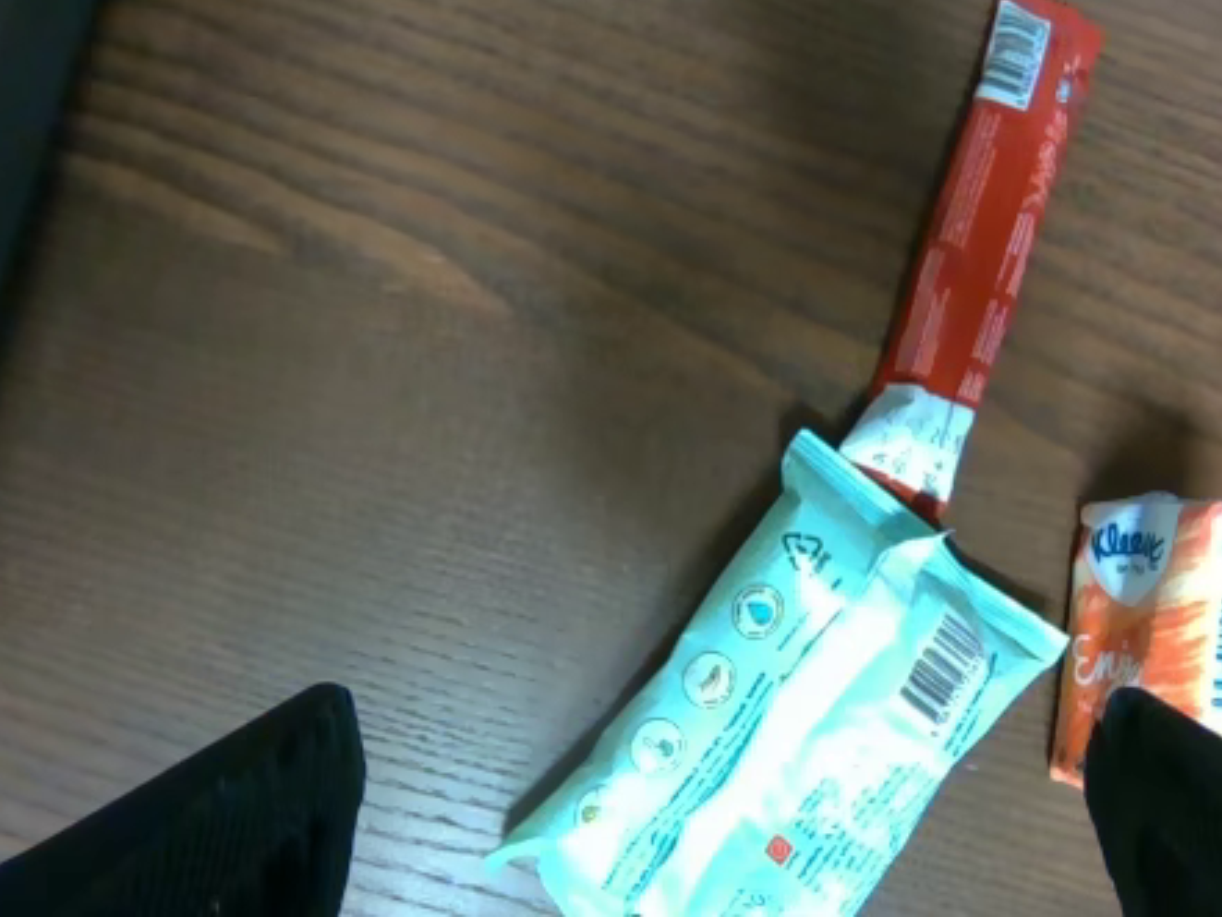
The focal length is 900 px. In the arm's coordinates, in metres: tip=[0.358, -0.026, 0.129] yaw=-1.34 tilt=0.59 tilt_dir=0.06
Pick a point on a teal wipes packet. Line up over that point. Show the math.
Teal wipes packet: at (741, 804)
Where the gripper would land: (654, 617)
Offset right in the picture ≈ 0.020 m
Offset up in the picture ≈ -0.041 m
Picture right, in the arm's axes = (cos(yaw), sin(yaw)) = (cos(-1.34), sin(-1.34)) = (0.229, -0.973)
Picture up, in the arm's axes = (-sin(yaw), cos(yaw)) = (0.973, 0.229)
Move = offset right × picture right + offset up × picture up = 0.020 × (0.229, -0.973) + (-0.041) × (0.973, 0.229) = (-0.035, -0.029) m
Target = tip + move = (0.358, -0.026) + (-0.035, -0.029) = (0.323, -0.055) m
Distance to move = √((-0.035)² + (-0.029)²) = 0.045 m
Already lined up (within 0.02 m)? 0.045 ≥ 0.02, so no
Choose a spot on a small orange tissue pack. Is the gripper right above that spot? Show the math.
Small orange tissue pack: at (1190, 580)
Where the gripper would land: (654, 617)
Offset right in the picture ≈ 0.115 m
Offset up in the picture ≈ 0.012 m
Picture right, in the arm's axes = (cos(yaw), sin(yaw)) = (cos(-1.34), sin(-1.34)) = (0.229, -0.973)
Picture up, in the arm's axes = (-sin(yaw), cos(yaw)) = (0.973, 0.229)
Move = offset right × picture right + offset up × picture up = 0.115 × (0.229, -0.973) + 0.012 × (0.973, 0.229) = (0.038, -0.109) m
Target = tip + move = (0.358, -0.026) + (0.038, -0.109) = (0.396, -0.135) m
Distance to move = √(0.038² + (-0.109)²) = 0.115 m
Lined up (within 0.02 m)? 0.115 ≥ 0.02, so no
